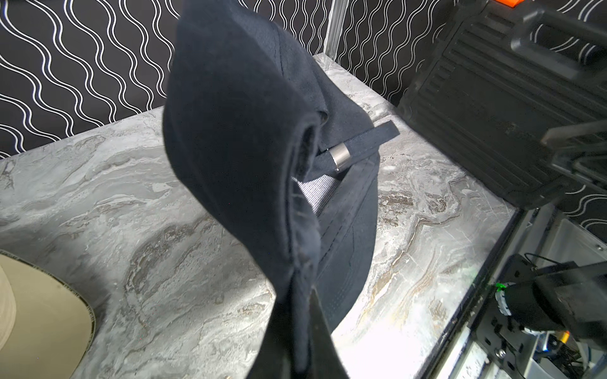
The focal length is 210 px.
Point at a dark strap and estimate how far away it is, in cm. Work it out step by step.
Pixel: (363, 144)
Edges: (343, 142), (353, 163)
Apparent span = √((353 − 343)² + (163 − 142)²) = 23 px
Actual span ≈ 2.0 cm
Depth = focal length × actual span / apparent span = 210 × 2.0 / 23 = 18.3 cm
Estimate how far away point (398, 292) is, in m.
0.357
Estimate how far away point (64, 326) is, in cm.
25.9
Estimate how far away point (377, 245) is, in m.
0.397
